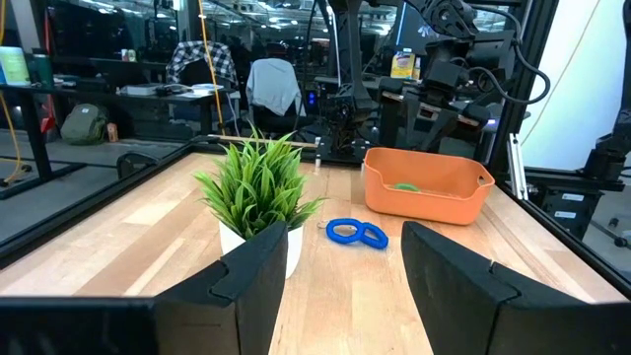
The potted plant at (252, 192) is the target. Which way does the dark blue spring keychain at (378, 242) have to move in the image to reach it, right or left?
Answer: Left.
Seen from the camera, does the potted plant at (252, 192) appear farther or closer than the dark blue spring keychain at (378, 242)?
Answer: Closer.
